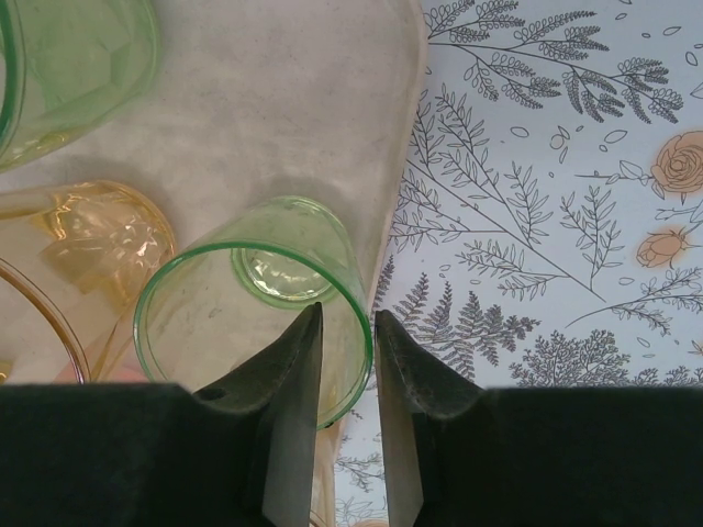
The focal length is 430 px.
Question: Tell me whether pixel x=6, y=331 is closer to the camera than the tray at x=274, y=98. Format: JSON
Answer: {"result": false}

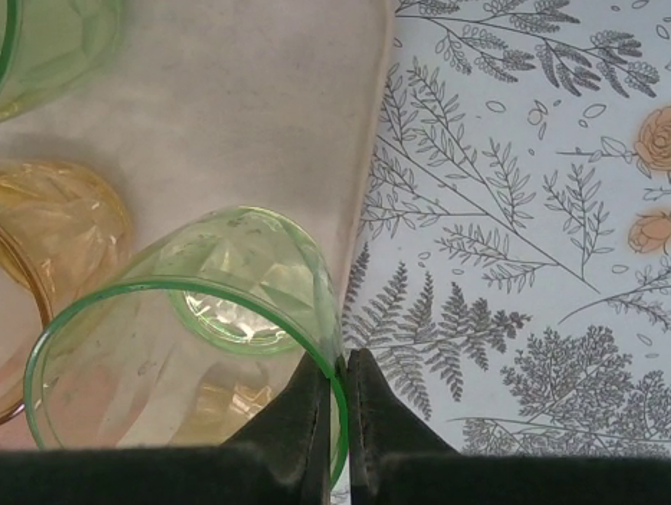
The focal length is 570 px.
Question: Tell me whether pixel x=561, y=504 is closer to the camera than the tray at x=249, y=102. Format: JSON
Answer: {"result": true}

